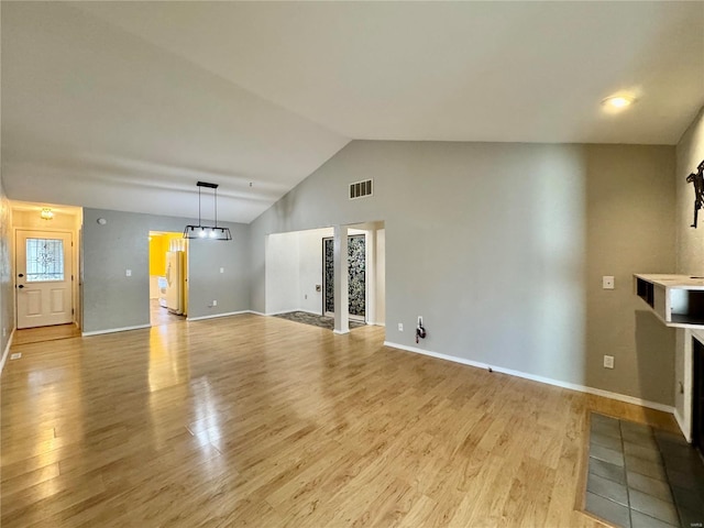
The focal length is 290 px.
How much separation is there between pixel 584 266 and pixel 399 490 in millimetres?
2977

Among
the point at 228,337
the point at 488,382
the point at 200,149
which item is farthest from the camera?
the point at 228,337

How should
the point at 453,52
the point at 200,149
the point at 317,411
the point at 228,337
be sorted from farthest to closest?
the point at 228,337
the point at 200,149
the point at 317,411
the point at 453,52

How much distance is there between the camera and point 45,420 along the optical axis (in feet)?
8.82

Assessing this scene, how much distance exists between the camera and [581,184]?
3.21 metres

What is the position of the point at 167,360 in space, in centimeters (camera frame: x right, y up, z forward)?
(-275, -144, 439)

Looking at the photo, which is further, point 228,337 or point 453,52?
point 228,337

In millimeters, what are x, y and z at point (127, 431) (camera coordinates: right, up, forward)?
(-1924, -1435, 2516)

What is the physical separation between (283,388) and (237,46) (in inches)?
132

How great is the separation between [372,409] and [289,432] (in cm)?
81

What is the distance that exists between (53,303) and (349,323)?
6864mm

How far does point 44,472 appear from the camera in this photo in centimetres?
202

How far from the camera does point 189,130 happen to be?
4020 millimetres

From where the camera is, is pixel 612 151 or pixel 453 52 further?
pixel 612 151

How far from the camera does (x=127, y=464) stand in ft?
6.86

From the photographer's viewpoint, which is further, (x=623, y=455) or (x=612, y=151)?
(x=612, y=151)

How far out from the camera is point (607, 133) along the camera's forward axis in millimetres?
2805

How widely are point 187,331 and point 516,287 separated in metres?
6.15

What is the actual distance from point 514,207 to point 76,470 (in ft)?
15.6

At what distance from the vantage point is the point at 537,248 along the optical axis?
3492 mm

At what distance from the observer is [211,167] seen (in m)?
5.09

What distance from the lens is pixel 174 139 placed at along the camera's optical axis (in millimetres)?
4129

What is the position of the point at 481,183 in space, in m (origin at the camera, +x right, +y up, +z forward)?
(1.71, 1.07, 3.89)
